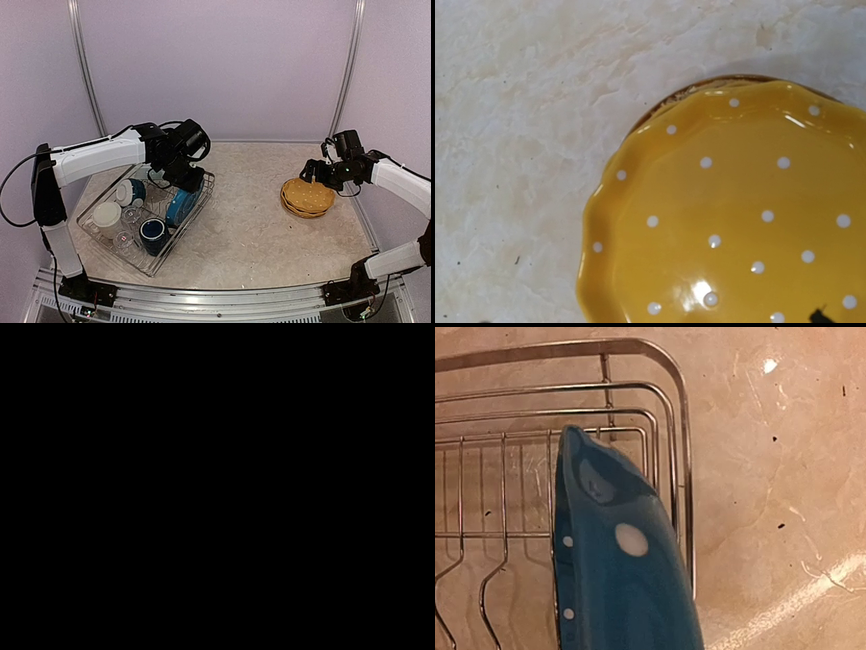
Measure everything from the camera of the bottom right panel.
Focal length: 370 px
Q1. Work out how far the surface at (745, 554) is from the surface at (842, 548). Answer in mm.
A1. 79 mm

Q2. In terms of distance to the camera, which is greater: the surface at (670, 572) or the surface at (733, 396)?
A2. The surface at (733, 396)

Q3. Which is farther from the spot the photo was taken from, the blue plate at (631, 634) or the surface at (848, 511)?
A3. The surface at (848, 511)

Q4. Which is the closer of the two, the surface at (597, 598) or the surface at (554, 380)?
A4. The surface at (597, 598)

